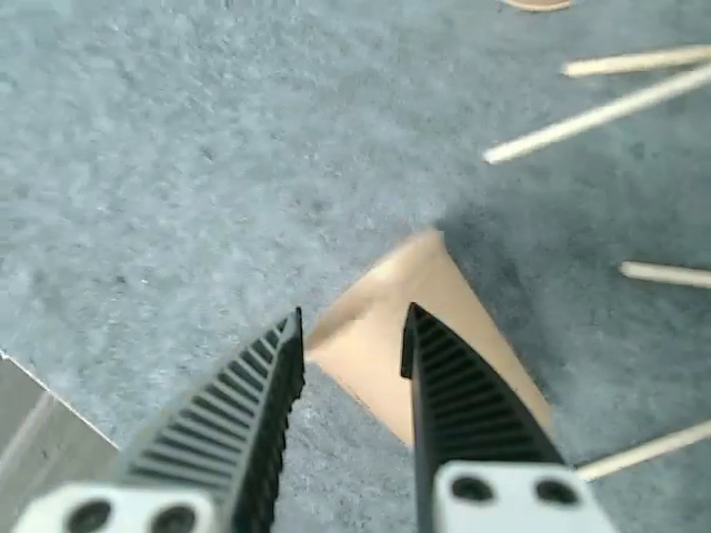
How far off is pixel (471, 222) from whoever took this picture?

220mm.

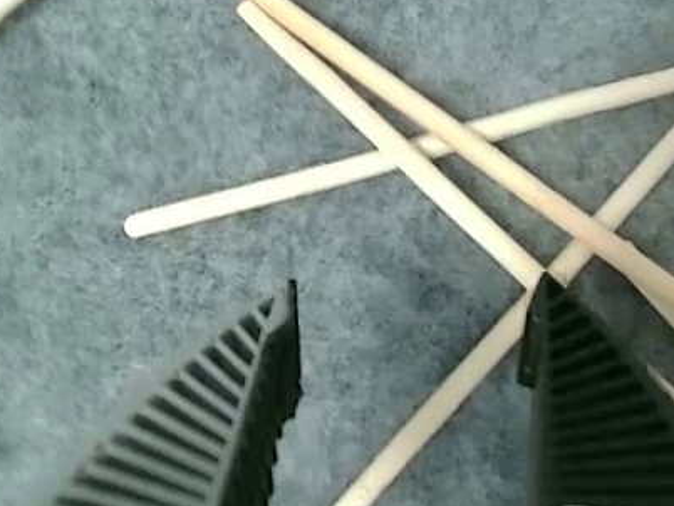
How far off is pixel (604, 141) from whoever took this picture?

159mm.

